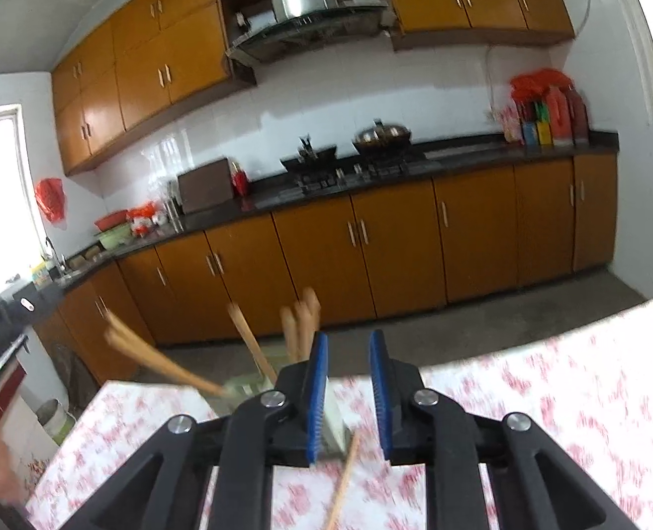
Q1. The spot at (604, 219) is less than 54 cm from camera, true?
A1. No

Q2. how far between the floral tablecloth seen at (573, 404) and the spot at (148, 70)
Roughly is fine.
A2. 219 cm

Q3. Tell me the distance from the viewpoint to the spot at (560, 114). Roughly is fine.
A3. 114 cm

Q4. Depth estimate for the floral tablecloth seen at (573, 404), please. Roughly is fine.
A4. 26 cm

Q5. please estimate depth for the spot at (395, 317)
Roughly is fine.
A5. 160 cm

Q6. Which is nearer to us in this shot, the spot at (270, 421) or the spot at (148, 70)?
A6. The spot at (270, 421)

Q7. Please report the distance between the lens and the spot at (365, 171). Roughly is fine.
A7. 144 cm

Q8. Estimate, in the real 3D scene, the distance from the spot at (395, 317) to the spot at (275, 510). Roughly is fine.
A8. 141 cm

